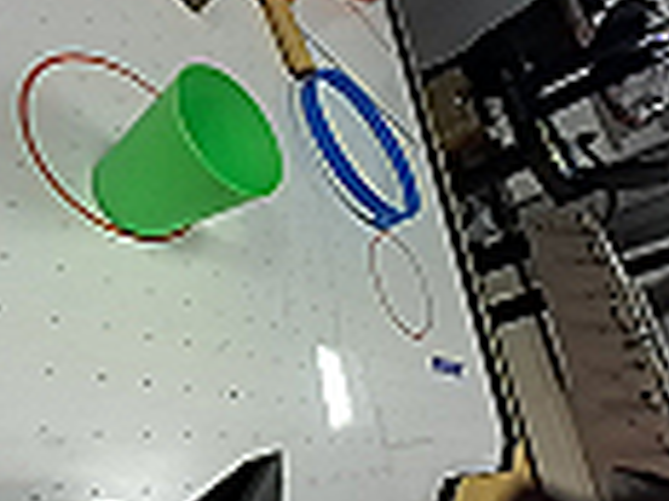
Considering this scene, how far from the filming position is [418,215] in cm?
71.1

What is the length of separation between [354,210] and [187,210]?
29.3 cm

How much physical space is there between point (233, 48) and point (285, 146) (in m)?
0.099

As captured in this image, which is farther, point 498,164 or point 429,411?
point 498,164

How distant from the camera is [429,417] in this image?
520 millimetres

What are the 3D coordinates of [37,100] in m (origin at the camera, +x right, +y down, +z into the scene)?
(-0.161, -0.081, 0.292)

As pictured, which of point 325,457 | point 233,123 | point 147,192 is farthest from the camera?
point 325,457

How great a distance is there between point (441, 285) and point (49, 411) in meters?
0.520

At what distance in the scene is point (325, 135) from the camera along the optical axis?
510 mm

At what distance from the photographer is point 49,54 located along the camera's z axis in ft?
1.019

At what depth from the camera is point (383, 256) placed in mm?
573

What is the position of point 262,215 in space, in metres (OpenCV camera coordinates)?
(-0.057, -0.027, 0.419)

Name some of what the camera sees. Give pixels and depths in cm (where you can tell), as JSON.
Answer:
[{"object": "thin red ring", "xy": [49, 89]}, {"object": "green cup", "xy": [181, 152], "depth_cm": 25.2}]

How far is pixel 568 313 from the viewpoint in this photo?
2.086 metres

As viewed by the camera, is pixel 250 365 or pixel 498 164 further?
pixel 498 164

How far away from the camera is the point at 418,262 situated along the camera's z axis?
650 mm

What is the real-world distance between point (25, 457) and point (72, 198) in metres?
0.131

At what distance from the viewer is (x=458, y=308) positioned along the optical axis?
70.2 centimetres
